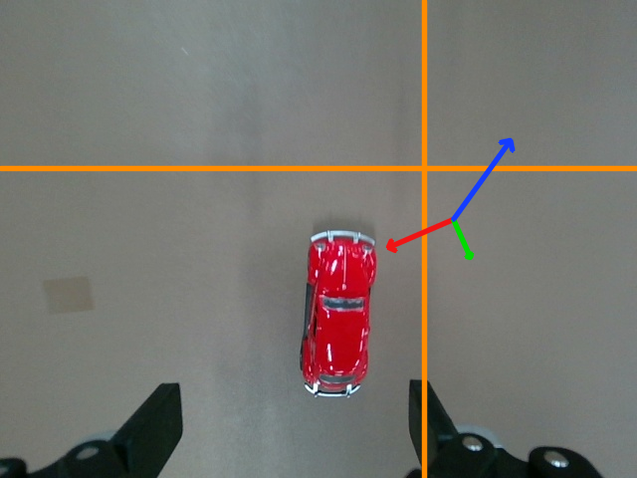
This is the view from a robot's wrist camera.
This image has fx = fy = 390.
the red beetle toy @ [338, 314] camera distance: 0.231 m
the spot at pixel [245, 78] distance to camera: 0.243 m
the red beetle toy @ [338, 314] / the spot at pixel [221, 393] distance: 0.110 m
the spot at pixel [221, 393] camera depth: 0.271 m
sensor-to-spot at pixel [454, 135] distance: 0.259 m
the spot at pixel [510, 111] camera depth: 0.260 m
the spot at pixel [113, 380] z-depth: 0.263 m
